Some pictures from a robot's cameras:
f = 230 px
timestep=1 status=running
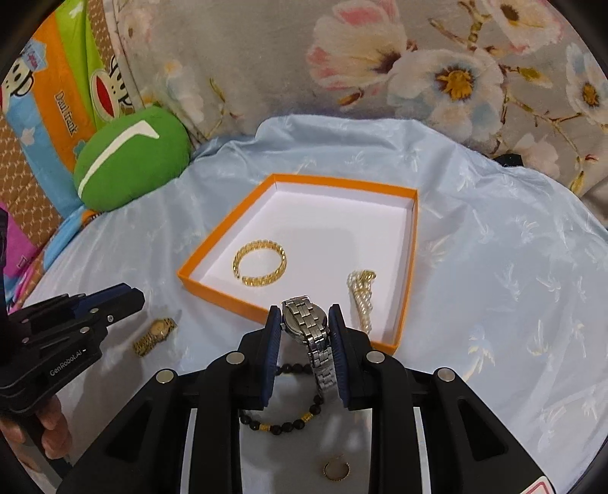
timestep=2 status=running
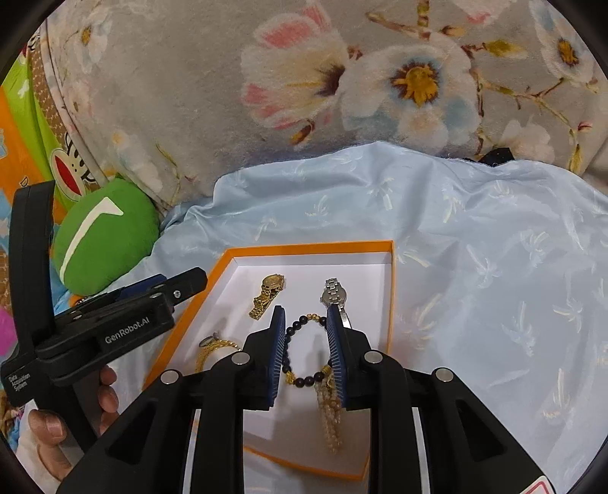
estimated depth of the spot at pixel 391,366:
70 millimetres
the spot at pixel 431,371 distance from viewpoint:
141 millimetres
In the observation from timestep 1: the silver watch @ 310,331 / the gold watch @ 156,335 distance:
166 millimetres
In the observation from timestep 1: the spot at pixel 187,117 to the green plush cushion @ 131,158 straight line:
178 millimetres
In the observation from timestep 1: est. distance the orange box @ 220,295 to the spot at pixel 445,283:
205 millimetres
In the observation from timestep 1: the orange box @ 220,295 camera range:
190 millimetres
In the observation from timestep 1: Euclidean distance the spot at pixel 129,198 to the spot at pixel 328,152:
463 millimetres
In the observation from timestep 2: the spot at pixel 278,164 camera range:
353 millimetres
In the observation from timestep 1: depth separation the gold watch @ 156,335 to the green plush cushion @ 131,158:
230 millimetres
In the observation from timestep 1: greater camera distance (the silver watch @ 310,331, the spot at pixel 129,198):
the spot at pixel 129,198
